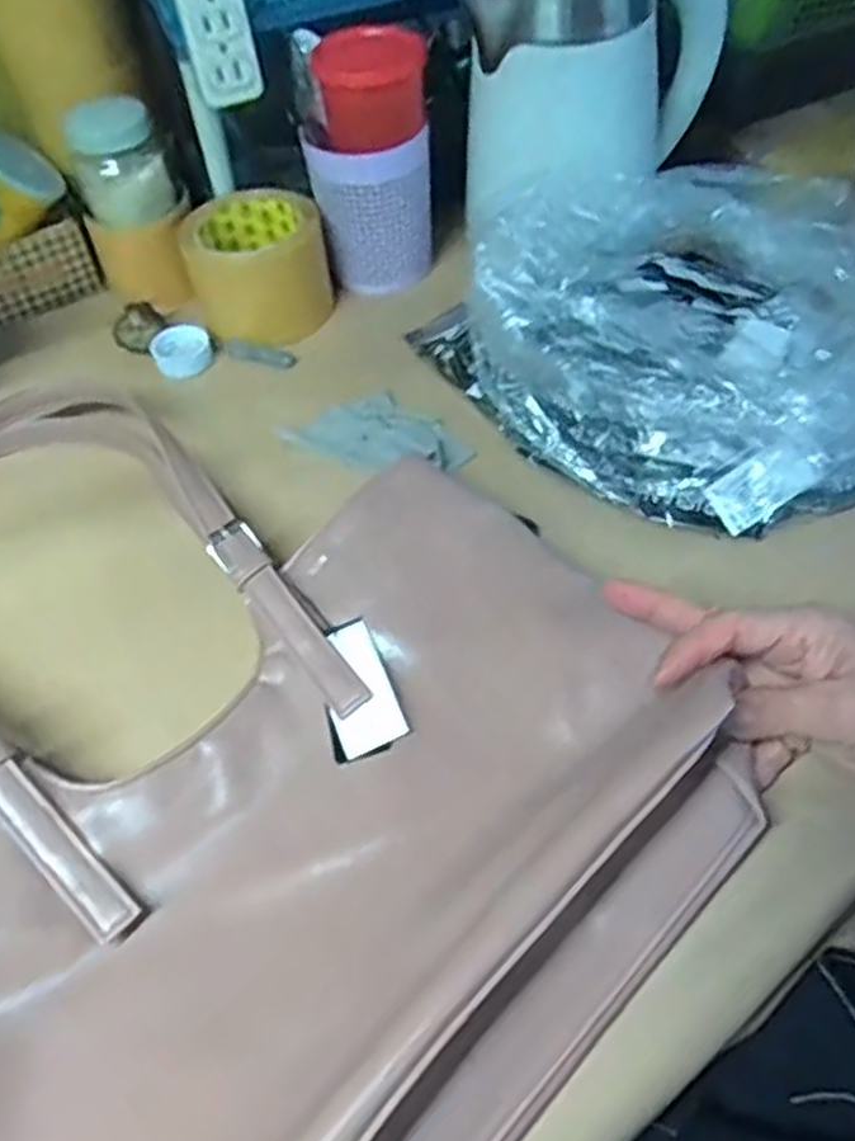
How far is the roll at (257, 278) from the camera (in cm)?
66.7
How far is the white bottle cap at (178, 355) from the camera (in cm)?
65.0
